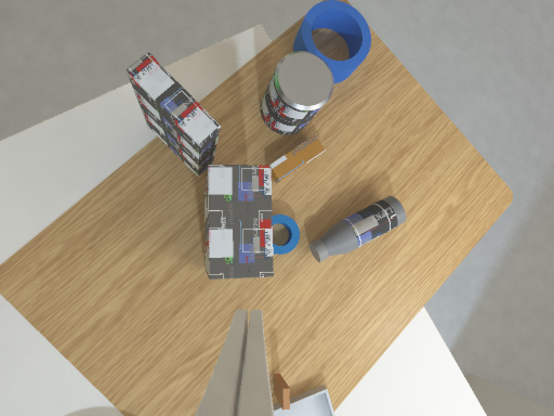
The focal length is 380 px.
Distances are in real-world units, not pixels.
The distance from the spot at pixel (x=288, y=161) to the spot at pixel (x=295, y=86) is 11.2 centimetres.
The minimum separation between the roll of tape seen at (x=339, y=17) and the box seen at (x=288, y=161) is 8.9 centimetres.
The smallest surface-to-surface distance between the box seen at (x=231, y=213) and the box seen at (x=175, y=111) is 1.7 centimetres.
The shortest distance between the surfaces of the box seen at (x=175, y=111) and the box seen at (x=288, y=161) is 7.4 centimetres.
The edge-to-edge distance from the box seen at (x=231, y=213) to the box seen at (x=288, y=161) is 3.5 centimetres.
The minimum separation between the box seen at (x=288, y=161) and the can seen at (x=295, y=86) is 1.7 centimetres.
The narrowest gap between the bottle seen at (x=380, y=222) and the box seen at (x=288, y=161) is 9.2 centimetres.
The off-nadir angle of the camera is 13°.
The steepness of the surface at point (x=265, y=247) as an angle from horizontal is 0°.
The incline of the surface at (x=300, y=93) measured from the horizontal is 0°.
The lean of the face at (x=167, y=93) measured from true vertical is 90°.
